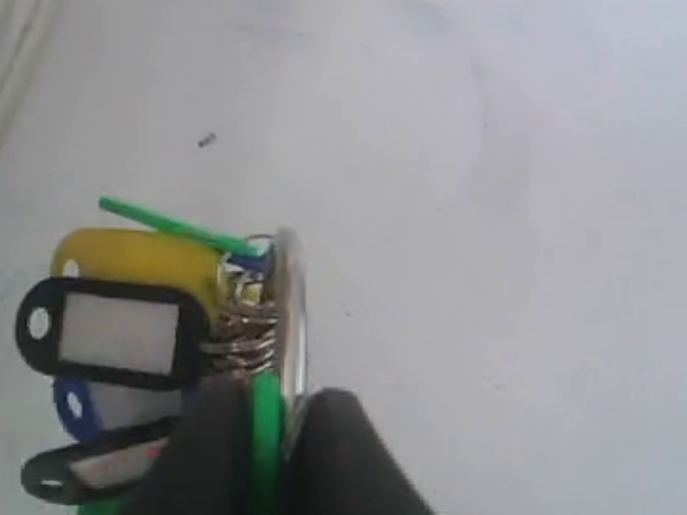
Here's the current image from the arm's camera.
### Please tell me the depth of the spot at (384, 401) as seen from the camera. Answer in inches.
~13.3 in

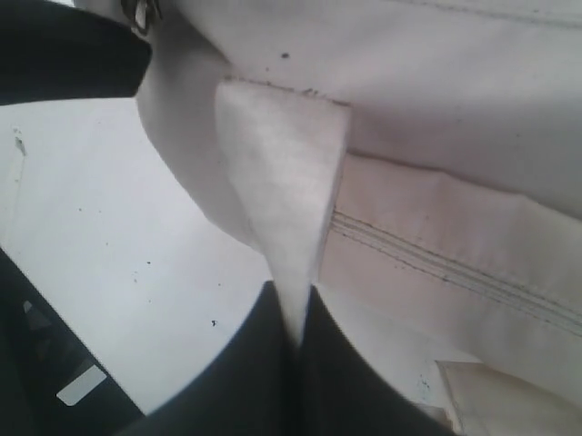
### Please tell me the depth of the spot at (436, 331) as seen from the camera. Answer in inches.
~8.4 in

